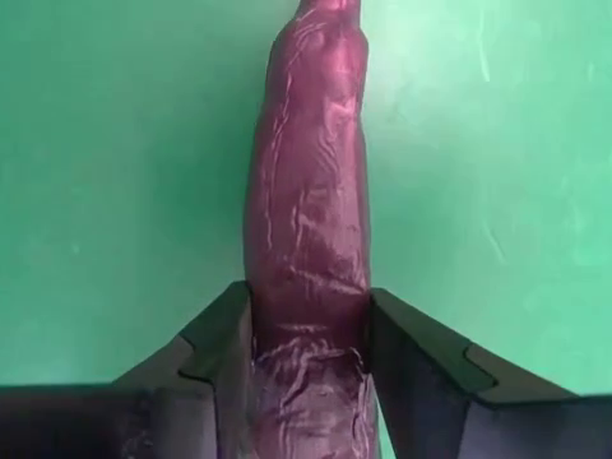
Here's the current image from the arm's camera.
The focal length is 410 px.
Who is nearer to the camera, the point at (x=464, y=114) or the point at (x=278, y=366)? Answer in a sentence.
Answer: The point at (x=278, y=366) is nearer the lens.
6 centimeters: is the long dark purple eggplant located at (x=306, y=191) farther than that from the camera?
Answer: Yes
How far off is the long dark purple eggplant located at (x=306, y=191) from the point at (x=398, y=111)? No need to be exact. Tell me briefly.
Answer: Close to 5 centimeters.
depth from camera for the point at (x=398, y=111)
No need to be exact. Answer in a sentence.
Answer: The point at (x=398, y=111) sits about 13 centimeters away.
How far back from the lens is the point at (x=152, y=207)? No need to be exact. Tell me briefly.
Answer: Close to 13 centimeters.
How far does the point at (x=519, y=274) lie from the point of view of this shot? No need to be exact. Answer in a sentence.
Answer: The depth is 14 centimeters.
